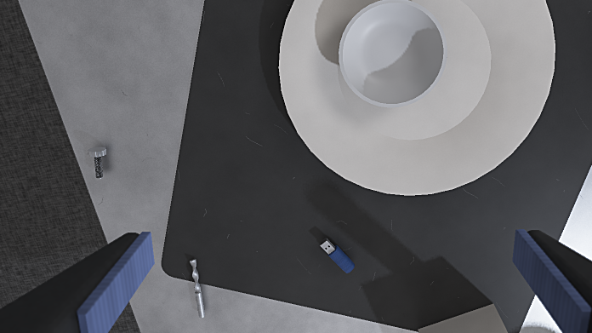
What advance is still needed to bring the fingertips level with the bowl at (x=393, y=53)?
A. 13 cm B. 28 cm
B
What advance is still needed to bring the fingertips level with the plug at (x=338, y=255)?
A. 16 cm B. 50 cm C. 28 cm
C
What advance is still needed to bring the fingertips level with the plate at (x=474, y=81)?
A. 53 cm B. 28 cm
B
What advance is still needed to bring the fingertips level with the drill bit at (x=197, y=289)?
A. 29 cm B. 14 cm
A
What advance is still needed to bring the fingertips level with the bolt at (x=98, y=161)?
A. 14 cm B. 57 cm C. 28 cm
C
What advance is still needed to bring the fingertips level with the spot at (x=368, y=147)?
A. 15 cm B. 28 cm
B
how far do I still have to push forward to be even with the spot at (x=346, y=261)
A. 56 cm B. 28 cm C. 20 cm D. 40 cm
B
